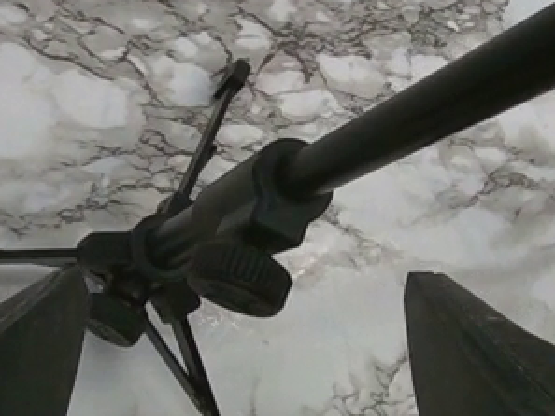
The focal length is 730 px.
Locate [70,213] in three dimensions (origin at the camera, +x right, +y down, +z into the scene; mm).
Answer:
(-82, 2, 290)

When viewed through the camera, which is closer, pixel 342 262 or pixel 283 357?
pixel 283 357

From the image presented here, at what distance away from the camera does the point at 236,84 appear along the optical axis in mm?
321

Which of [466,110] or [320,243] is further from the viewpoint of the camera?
[320,243]

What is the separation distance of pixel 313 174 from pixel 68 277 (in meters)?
0.05

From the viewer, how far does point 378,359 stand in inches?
13.47

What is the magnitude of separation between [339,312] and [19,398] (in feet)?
0.78

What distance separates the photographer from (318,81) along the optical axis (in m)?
0.36

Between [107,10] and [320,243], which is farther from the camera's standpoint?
[320,243]

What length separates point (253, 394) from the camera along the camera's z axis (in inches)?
12.16

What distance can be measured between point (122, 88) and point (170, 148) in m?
0.03

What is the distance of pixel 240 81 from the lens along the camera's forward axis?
0.32 metres

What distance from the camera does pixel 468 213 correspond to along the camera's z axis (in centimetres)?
38.9

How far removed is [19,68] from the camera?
11.55 inches

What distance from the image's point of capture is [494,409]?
89mm

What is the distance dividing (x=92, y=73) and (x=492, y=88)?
236mm

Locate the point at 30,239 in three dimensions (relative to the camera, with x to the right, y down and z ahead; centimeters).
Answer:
(-9.5, 1.2, 28.1)

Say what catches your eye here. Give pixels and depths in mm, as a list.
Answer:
- tripod stand (212, 250): 153 mm
